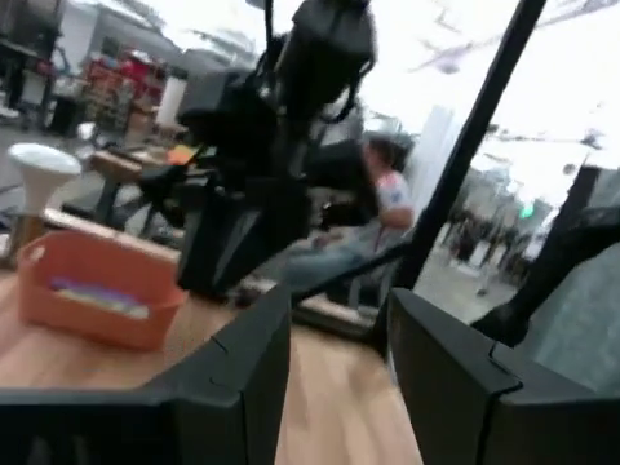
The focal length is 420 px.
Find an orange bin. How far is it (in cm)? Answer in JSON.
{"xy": [70, 256], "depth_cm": 60.7}
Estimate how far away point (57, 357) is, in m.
0.473
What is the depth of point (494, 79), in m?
0.751
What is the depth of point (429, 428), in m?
0.082
